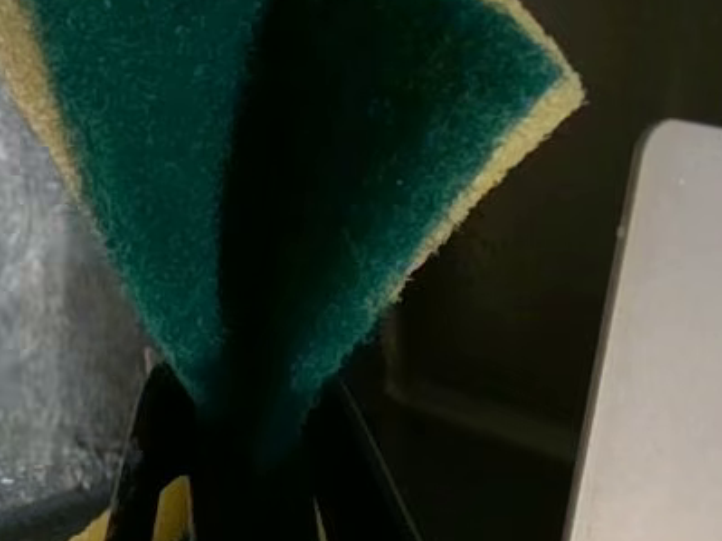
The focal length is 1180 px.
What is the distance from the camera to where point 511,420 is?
0.625 meters

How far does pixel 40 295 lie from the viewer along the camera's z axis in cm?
54.8

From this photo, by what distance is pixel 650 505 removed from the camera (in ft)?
1.615

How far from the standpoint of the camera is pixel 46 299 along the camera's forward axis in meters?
0.549

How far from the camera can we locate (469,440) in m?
0.627

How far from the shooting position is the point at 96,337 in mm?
569

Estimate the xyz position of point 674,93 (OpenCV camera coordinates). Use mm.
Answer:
(125, -71, 535)

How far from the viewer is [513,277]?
615 mm

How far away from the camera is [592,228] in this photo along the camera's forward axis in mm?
576

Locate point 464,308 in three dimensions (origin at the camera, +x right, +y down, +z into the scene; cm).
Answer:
(5.1, 2.2, 64.3)

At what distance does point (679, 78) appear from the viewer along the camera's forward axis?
533 mm
